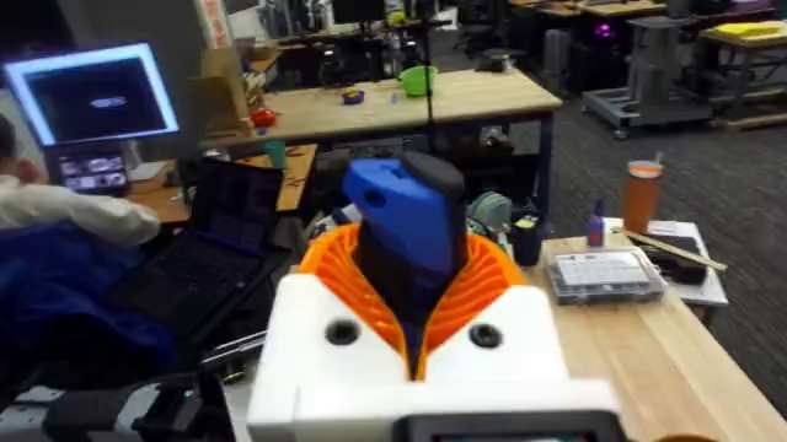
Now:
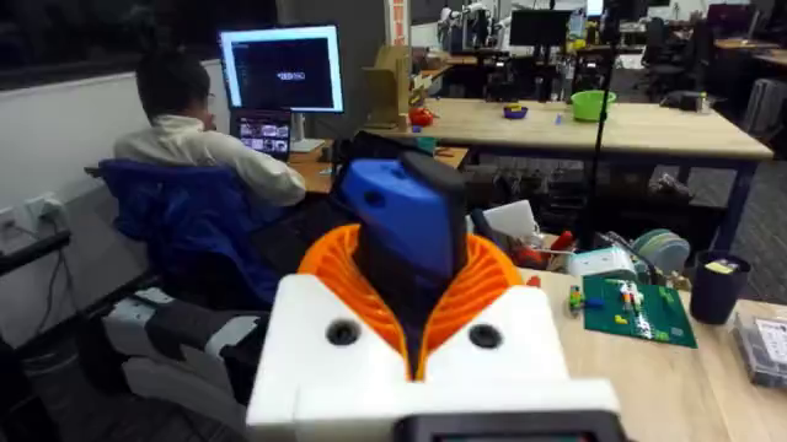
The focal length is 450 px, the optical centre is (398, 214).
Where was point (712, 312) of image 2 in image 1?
[527, 257]
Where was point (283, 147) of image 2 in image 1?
[120, 180]
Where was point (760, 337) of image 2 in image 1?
[559, 268]
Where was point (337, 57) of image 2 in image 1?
[157, 74]
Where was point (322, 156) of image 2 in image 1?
[168, 181]
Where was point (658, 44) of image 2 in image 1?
[466, 6]
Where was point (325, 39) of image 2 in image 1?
[138, 59]
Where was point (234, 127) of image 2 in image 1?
[53, 168]
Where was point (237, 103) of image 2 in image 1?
[50, 141]
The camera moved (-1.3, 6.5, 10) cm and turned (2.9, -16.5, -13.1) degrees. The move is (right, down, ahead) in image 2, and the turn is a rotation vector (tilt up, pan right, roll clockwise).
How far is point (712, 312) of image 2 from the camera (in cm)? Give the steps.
Same point in image 1: (527, 257)
Lens distortion: small
Without the rotation = (527, 257) rotated by (-2.9, 16.5, 13.1) degrees = (666, 336)
Disparity in x = 666 − 712 = -46 px
Pixels from centre = 666 − 398 = 268 px
Depth = (focal length × move right − pixels from centre × move ahead) / disparity = (450 × (-1.3) − 268 × 10) / (-46) = (-585 − 2680) / (-46) = -3265 / (-46) = 71.0 cm
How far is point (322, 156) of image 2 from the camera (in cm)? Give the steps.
Same point in image 1: (168, 181)
Lens distortion: small
Without the rotation = (168, 181) rotated by (-2.9, 16.5, 13.1) degrees = (323, 173)
Disparity in y = 173 − 156 = 17 px
Pixels from centre = 173 − 214 = -41 px
Depth = (focal length × move down − pixels from centre × move ahead) / disparity = (450 × 6.5 − (-41) × 10) / 17 = (2925 − (-410)) / 17 = 3335 / 17 = 196.2 cm
